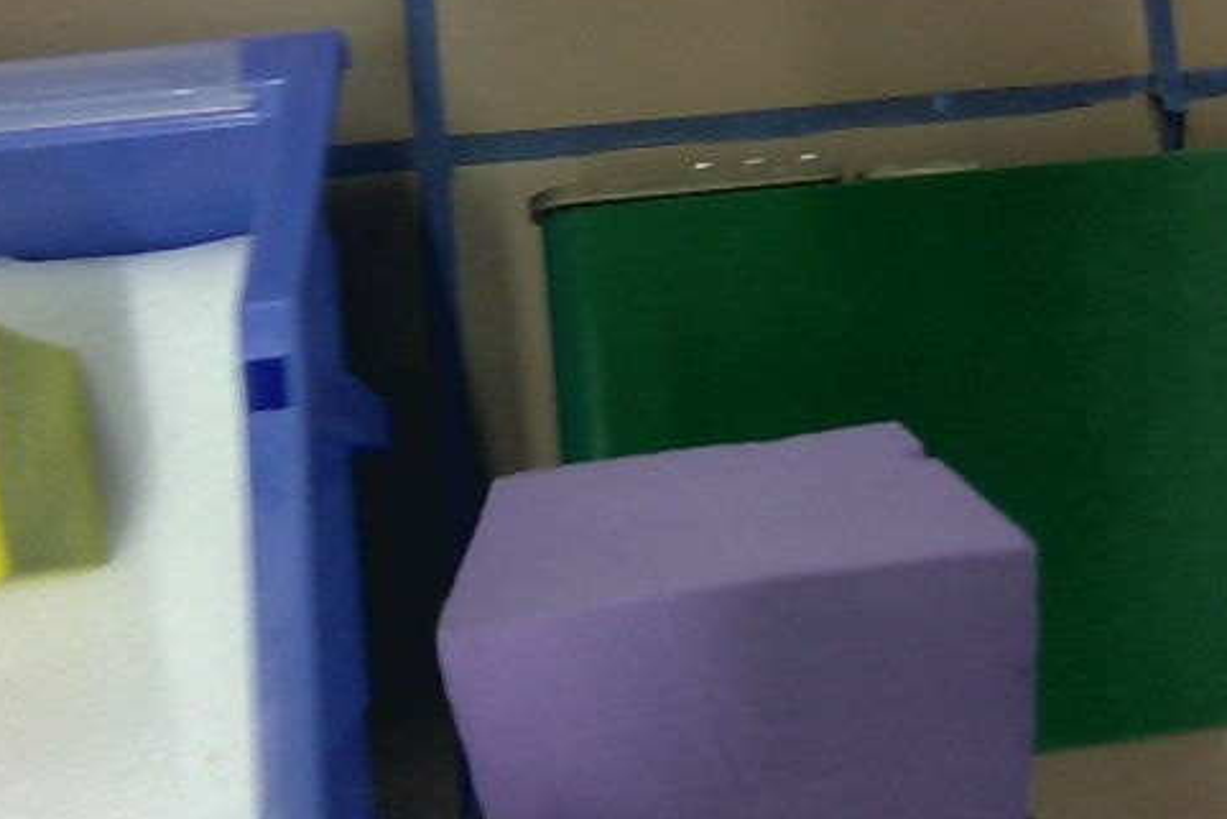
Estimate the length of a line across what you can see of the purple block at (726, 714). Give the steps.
True size ≈ 6.0 cm
Opposite edges: (452, 714), (1034, 714)
Size in pixels = 1034 - 452 = 582 px
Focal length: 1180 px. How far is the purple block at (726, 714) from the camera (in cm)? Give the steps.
Distance from the camera = focal length × true size / size in pixels = 1180 × 6.0 / 582 = 12.2 cm
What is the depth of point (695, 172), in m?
0.377
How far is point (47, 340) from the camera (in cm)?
32.9
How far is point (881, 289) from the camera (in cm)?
31.0
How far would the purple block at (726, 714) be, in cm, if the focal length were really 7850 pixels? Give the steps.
Distance from the camera = focal length × true size / size in pixels = 7850 × 6.0 / 582 = 80.9 cm
